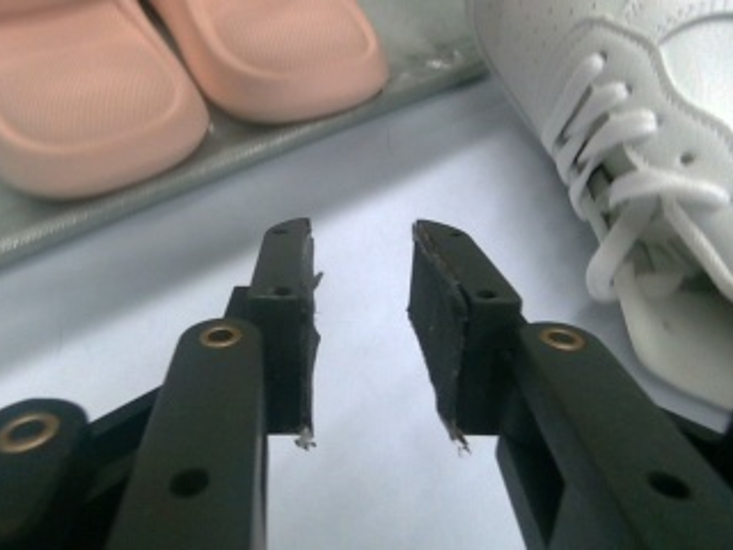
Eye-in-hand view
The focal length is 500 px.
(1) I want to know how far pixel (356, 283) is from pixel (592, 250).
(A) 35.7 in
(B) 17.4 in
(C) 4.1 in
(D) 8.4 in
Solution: C
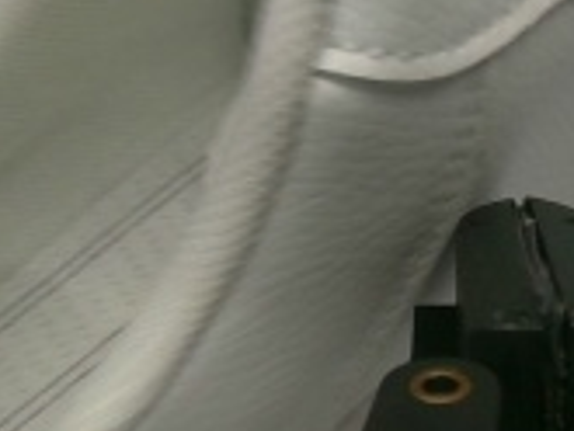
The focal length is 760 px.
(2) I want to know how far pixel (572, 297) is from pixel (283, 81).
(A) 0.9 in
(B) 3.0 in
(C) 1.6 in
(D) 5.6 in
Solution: C
